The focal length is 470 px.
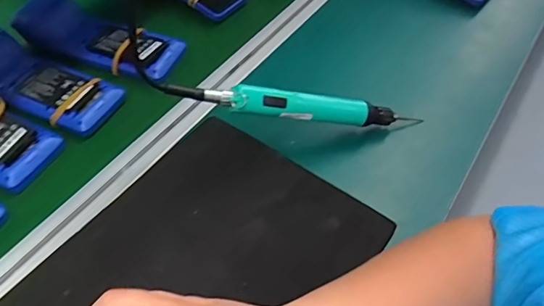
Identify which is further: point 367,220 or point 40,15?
point 40,15

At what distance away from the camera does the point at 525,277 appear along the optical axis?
12.62 inches

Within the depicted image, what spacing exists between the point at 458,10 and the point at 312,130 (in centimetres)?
39.9

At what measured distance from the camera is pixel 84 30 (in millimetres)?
647

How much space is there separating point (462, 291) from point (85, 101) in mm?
450

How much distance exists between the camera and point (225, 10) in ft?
2.269

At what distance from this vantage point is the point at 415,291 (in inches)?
13.52

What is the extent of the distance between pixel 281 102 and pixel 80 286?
0.262 metres

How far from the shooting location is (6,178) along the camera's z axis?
49.6 cm

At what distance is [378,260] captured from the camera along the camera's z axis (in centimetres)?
35.6

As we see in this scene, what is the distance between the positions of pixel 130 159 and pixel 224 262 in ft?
0.576

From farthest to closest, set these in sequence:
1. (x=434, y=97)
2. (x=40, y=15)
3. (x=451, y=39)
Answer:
(x=434, y=97)
(x=451, y=39)
(x=40, y=15)

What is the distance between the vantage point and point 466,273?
0.340m

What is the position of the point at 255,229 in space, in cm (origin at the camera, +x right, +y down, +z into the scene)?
(-1.7, 7.8, 48.2)

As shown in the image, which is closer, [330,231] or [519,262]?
[519,262]

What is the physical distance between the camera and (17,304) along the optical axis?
415mm

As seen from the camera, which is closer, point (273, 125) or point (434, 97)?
point (273, 125)

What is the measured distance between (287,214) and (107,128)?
30.6 centimetres

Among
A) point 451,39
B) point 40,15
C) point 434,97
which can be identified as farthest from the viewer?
point 434,97

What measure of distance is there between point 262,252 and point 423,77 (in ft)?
1.519

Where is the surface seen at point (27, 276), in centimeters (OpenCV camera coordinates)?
(-22.6, 11.5, 43.9)

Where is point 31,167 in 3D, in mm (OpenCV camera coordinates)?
(-257, 16, 507)

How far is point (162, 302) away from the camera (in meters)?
0.261
